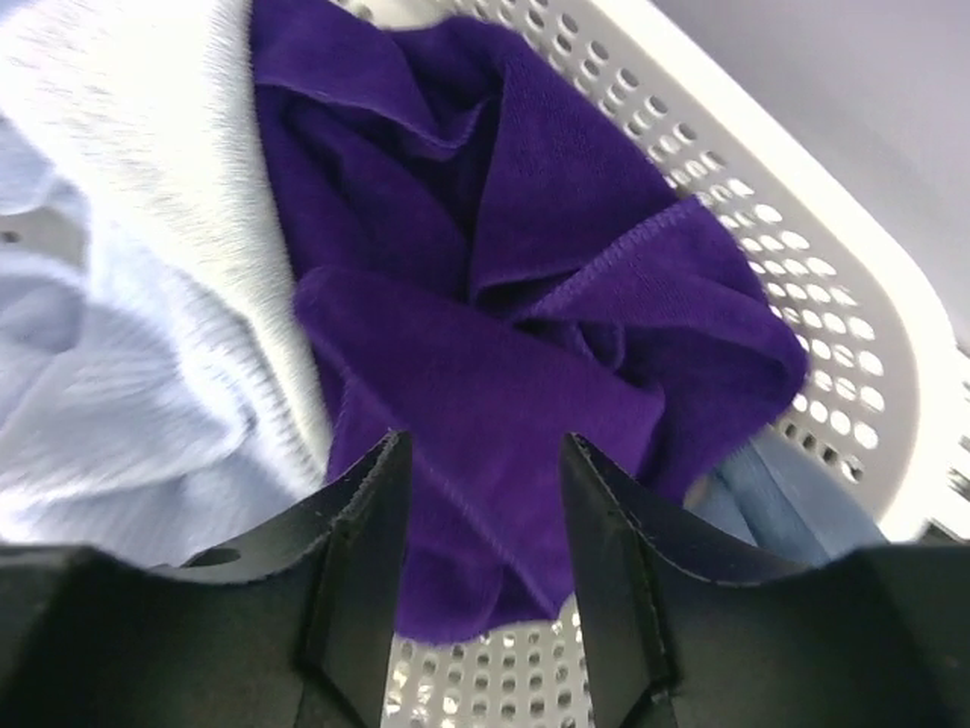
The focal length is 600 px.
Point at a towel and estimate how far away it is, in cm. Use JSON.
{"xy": [146, 451], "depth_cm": 19.5}
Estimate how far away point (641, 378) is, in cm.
21.0
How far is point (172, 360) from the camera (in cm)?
20.2
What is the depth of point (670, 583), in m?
0.062
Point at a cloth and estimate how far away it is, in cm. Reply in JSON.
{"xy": [510, 287], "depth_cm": 20.5}
